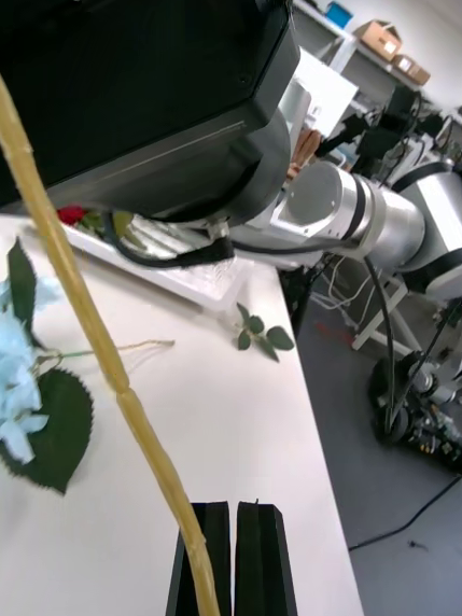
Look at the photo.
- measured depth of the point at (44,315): 516 millimeters
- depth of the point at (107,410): 449 millimeters
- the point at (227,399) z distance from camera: 568 millimeters
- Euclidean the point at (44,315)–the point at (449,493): 2239 millimeters
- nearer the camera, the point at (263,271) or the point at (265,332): the point at (265,332)
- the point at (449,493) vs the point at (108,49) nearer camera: the point at (108,49)
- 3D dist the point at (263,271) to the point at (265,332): 266 millimeters
